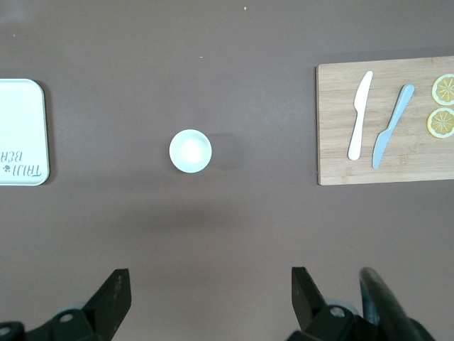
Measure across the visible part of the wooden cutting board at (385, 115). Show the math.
Real size ≈ 24.0 cm
Edge pixels: (383, 60), (388, 182)
Size in the image = √((388 - 383)² + (182 - 60)²) = 122 px
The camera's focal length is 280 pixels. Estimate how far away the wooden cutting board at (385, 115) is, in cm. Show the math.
Depth = focal length · real size / size in the image = 280 · 24.0 / 122 = 55.1 cm
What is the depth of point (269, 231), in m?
0.586
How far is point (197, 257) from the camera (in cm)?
59.7
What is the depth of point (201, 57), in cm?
54.9
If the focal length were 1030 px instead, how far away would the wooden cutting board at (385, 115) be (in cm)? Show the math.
Depth = focal length · real size / size in the image = 1030 · 24.0 / 122 = 202.6 cm
